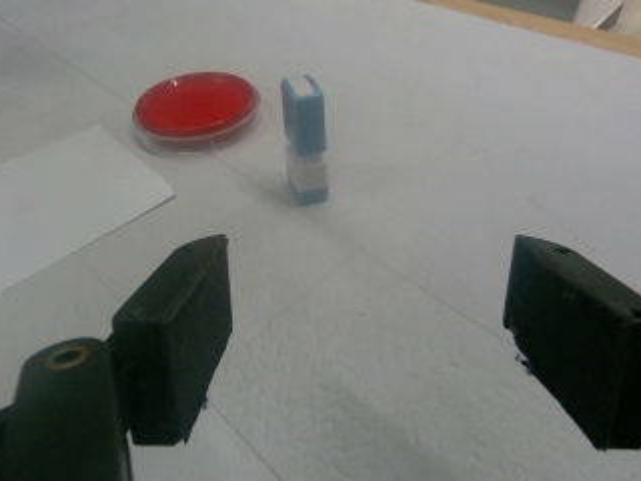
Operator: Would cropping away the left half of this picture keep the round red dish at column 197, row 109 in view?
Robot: No
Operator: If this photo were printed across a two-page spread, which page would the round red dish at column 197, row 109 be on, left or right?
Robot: Left
